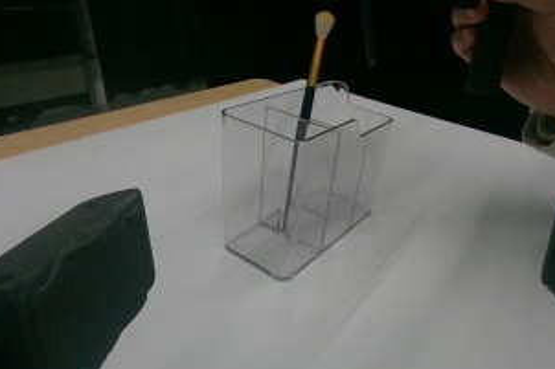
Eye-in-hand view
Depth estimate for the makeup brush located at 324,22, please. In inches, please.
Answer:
~11.3 inches
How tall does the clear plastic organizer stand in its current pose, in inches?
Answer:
~4.0 inches
